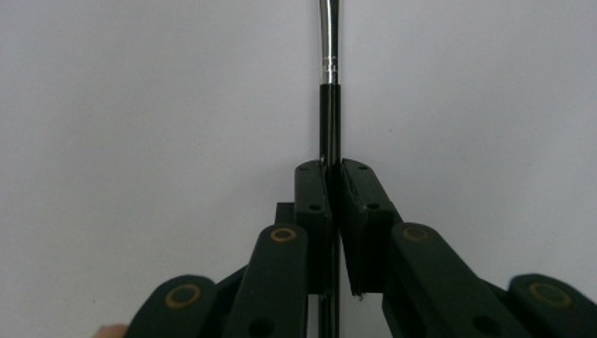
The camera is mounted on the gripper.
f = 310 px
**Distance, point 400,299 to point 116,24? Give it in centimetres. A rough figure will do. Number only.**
13

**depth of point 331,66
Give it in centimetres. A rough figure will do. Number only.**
11

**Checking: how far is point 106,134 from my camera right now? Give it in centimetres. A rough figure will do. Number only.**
11

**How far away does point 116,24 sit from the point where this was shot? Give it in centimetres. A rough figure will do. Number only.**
11

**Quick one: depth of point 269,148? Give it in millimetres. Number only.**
111

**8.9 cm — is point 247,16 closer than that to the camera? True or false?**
False

